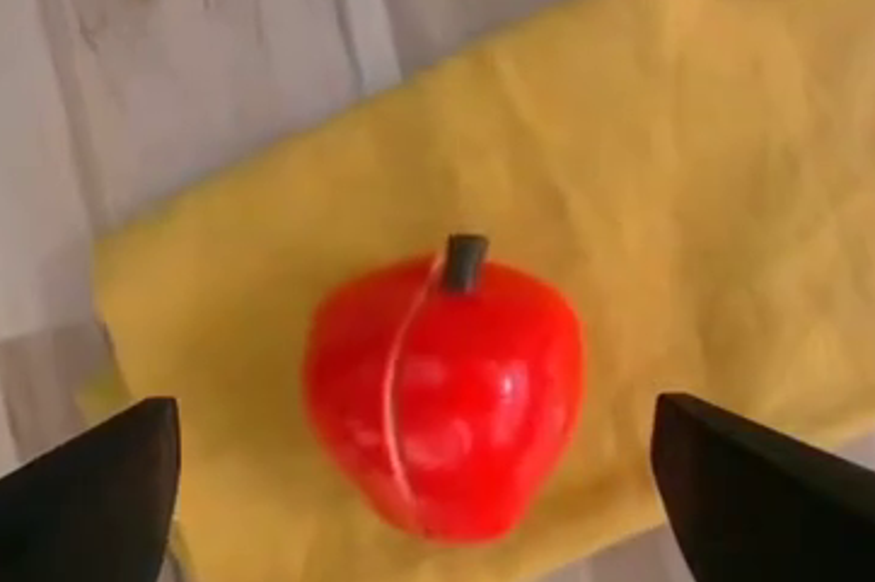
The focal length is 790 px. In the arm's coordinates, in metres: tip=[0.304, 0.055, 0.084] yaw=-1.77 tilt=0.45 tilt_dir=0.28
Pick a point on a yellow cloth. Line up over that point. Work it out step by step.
Yellow cloth: at (774, 146)
Spot straight below the gripper: (455, 399)
Error right in the image ≈ 0.069 m
Error up in the image ≈ 0.055 m
Image right, in the arm's axes = (cos(yaw), sin(yaw)) = (cos(-1.77), sin(-1.77)) = (-0.198, -0.980)
Image up, in the arm's axes = (-sin(yaw), cos(yaw)) = (0.980, -0.198)
Move = error right × image right + error up × image up = 0.069 × (-0.198, -0.980) + 0.055 × (0.980, -0.198) = (0.040, -0.079) m
New position = tip + move = (0.304, 0.055) + (0.040, -0.079) = (0.344, -0.024) m
Length of the move = √(0.040² + (-0.079)²) = 0.089 m
Lined up before the move (within 0.02 m)? 0.089 ≥ 0.02, so no
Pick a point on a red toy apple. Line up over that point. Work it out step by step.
Red toy apple: at (445, 339)
Spot straight below the gripper: (455, 399)
Error right in the image ≈ -0.002 m
Error up in the image ≈ 0.012 m
Image right, in the arm's axes = (cos(yaw), sin(yaw)) = (cos(-1.77), sin(-1.77)) = (-0.198, -0.980)
Image up, in the arm's axes = (-sin(yaw), cos(yaw)) = (0.980, -0.198)
Move = error right × image right + error up × image up = -0.002 × (-0.198, -0.980) + 0.012 × (0.980, -0.198) = (0.012, 0.000) m
New position = tip + move = (0.304, 0.055) + (0.012, 0.000) = (0.316, 0.055) m
Length of the move = √(0.012² + 0.000²) = 0.012 m
Lined up before the move (within 0.02 m)? 0.012 < 0.02, so yes
